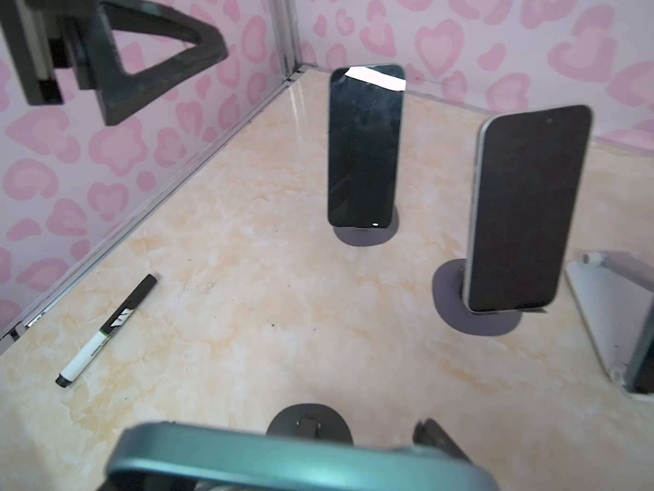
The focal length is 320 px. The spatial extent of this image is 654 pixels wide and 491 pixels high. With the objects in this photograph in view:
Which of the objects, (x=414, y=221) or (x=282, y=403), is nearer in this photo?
(x=282, y=403)

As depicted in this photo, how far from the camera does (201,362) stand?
32.4 cm

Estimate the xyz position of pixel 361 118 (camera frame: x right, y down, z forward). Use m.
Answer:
(0.032, -0.114, 0.318)

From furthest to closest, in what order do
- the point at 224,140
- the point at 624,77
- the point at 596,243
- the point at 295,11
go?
1. the point at 295,11
2. the point at 224,140
3. the point at 624,77
4. the point at 596,243

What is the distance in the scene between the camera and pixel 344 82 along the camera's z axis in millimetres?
310

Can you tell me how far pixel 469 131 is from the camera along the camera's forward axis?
1.592ft

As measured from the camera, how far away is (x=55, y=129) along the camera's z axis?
38.7cm

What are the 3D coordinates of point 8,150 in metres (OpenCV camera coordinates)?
(-0.396, -0.110, 0.354)

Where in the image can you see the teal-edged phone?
[303,470]

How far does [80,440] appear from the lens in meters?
0.287

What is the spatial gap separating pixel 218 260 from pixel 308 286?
0.125 meters

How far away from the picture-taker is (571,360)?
0.306m

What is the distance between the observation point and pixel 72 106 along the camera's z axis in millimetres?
395

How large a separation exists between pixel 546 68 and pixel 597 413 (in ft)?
1.290

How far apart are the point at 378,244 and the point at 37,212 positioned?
1.535ft

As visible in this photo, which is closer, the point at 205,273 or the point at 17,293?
the point at 205,273

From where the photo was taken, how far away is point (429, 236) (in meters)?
0.392

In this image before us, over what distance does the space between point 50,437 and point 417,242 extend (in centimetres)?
44.6
